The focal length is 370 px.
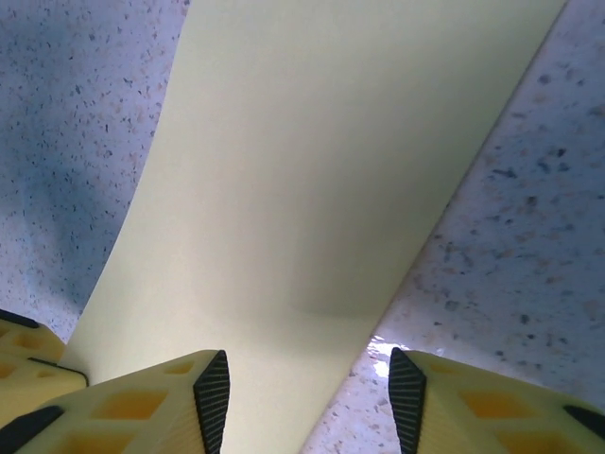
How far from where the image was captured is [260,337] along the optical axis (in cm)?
14.1

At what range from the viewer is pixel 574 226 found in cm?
8.7

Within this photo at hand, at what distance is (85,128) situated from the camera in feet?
0.601

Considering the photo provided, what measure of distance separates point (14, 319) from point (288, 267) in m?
0.122

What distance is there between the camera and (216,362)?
0.084 meters

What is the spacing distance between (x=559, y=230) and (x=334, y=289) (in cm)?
6.5

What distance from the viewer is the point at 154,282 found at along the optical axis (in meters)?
0.167

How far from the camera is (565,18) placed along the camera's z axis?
0.083 meters

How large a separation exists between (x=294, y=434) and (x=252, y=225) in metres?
0.080

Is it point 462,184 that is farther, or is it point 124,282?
point 124,282

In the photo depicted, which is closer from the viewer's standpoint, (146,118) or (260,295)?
(260,295)

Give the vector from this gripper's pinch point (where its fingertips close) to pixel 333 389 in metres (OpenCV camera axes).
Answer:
(0.009, 0.020, 0.034)

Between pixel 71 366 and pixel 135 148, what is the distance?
9.5cm

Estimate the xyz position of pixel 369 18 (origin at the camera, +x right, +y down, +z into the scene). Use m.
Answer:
(0.019, -0.061, 0.105)

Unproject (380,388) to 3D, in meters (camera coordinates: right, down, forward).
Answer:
(0.025, 0.050, 0.118)

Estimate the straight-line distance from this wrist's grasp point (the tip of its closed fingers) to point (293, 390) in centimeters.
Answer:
5.0

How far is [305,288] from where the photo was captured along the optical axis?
0.128 m

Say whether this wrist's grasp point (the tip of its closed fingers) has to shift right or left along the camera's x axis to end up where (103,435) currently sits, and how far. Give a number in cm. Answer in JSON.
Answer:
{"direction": "left", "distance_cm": 3.3}

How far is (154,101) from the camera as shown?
0.155 metres

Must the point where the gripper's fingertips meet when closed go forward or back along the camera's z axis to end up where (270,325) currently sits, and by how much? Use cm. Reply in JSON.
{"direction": "forward", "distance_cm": 4.5}

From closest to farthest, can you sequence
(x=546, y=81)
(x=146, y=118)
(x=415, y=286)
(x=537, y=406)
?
(x=537, y=406) → (x=546, y=81) → (x=415, y=286) → (x=146, y=118)

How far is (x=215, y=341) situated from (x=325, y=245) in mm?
69

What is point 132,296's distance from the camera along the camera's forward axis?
0.564ft

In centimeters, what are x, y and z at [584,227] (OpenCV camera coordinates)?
(6.6, -0.1, 8.6)

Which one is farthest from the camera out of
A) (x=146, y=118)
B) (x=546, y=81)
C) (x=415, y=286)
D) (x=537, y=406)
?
(x=146, y=118)

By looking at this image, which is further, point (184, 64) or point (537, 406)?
point (184, 64)

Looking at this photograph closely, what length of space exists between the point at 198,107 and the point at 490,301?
121 millimetres
